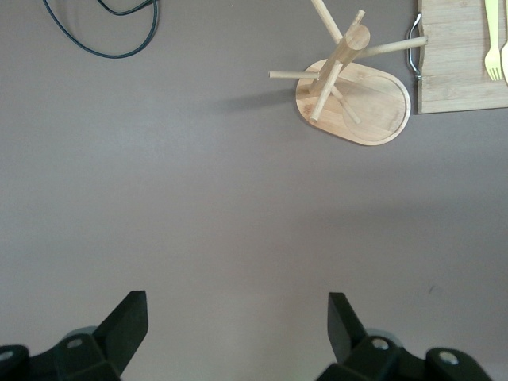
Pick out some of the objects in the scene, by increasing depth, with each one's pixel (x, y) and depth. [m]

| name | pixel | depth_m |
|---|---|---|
| wooden mug tree | [340, 97] | 0.460 |
| wooden tray | [455, 77] | 0.555 |
| wooden tray | [382, 103] | 0.574 |

